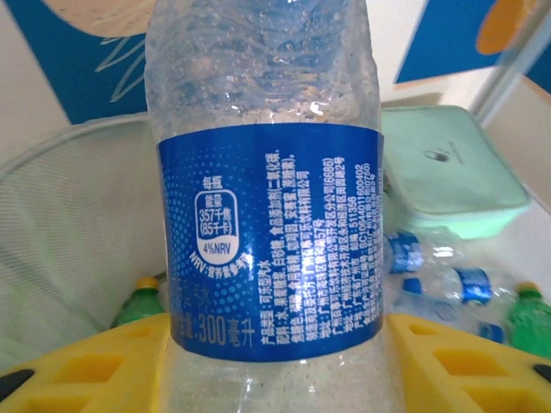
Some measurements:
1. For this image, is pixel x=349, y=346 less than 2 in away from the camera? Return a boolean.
false
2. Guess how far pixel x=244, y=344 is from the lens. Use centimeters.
6.7 cm
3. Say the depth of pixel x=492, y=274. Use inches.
21.6 in
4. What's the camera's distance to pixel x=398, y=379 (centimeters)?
8.1 cm
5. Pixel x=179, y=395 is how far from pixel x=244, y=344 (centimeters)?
1.9 cm
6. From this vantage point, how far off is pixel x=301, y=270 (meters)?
0.068 m
